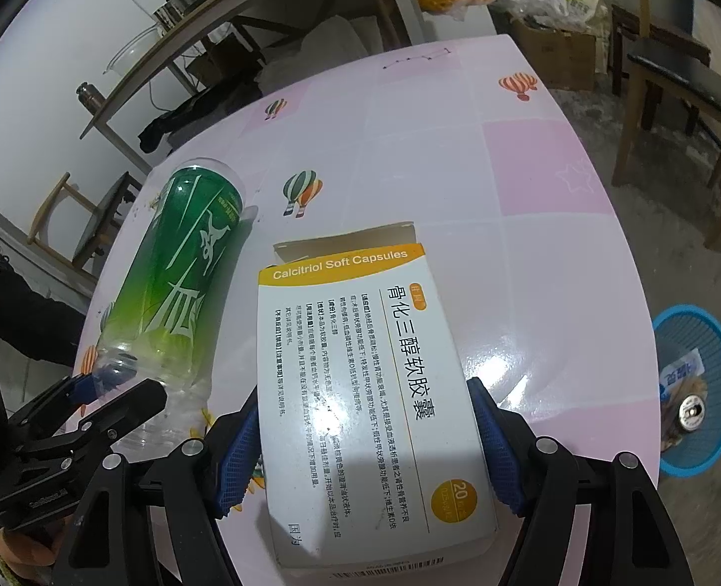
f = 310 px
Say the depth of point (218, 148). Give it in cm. 35.4 cm
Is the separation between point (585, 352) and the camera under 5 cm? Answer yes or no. No
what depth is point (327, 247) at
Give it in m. 0.127 m
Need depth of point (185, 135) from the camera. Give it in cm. 89.8 cm
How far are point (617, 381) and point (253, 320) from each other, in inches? 7.5 in
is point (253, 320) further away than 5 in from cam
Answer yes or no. Yes
